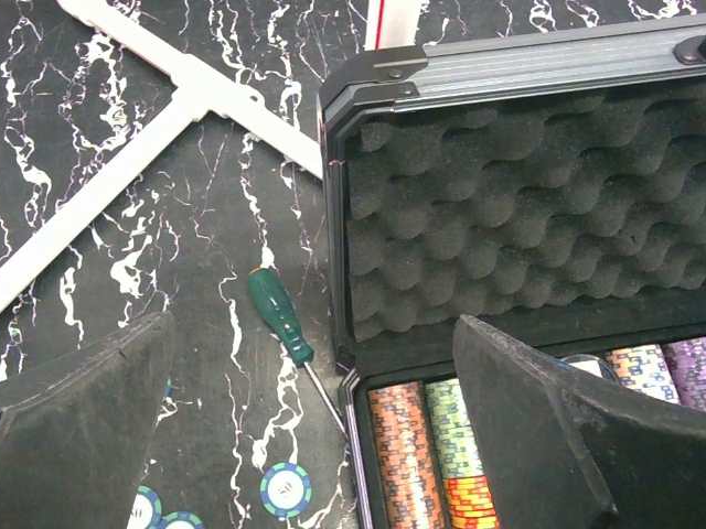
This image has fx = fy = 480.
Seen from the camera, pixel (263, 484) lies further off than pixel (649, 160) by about 4.2 inches.
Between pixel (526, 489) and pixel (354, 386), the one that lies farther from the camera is pixel (354, 386).
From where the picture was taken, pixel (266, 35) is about 19.7 inches away.
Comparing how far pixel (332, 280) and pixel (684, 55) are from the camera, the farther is pixel (332, 280).
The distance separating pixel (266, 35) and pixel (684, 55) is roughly 16.1 inches.
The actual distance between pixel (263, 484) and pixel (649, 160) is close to 13.2 inches.
